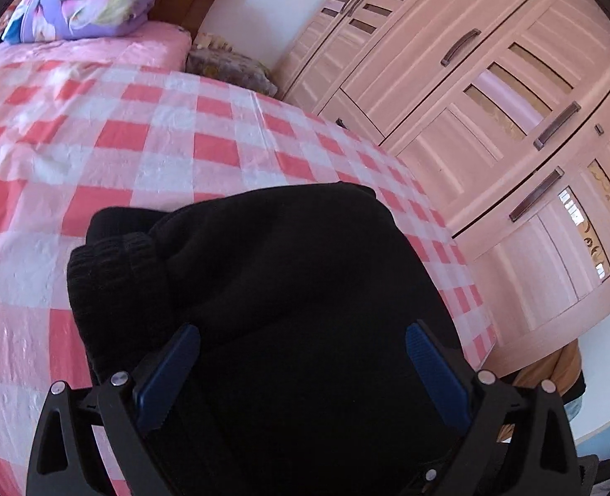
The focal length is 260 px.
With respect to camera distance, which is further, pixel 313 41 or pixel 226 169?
pixel 313 41

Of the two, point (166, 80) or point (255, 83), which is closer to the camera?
point (166, 80)

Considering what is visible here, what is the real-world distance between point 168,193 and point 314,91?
117.3cm

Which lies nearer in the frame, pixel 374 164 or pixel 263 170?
pixel 263 170

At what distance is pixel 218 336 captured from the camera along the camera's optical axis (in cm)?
12.2

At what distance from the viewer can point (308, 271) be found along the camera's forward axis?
16.3 cm

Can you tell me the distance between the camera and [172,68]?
62.2cm

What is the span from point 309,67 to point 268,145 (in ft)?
3.877

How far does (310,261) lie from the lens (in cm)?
16.7

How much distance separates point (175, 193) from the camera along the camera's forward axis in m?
0.205

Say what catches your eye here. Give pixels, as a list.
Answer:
- ribbed knit cuff (114, 263)
- pants (288, 271)

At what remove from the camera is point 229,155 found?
28.0cm

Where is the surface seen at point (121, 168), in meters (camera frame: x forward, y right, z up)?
(0.185, -0.170, 0.075)

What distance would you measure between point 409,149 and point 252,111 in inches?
21.46

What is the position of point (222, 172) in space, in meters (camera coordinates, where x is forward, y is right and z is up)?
(0.257, -0.089, 0.081)

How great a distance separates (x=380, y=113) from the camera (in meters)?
0.805

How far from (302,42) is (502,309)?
5.575 ft

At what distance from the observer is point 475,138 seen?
543 millimetres
